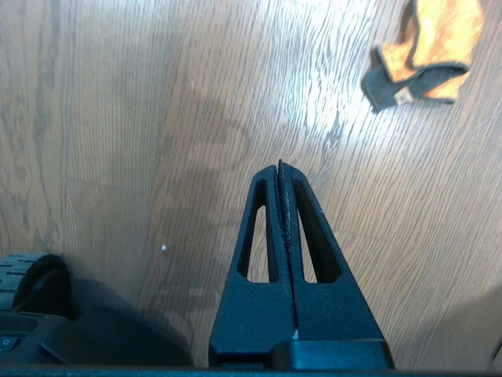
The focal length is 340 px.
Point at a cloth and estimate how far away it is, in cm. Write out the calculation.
Pixel: (423, 68)
Edge pixels: (398, 44), (468, 73)
Span in pixels = √((468 − 398)² + (73 − 44)²) = 76 px
True span ≈ 9.3 cm
Depth = focal length × true span ÷ span in pixels = 340 × 9.3 ÷ 76 = 41.6 cm
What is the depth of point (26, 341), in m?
0.333
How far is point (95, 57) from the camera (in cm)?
46.0
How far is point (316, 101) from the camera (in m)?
0.469
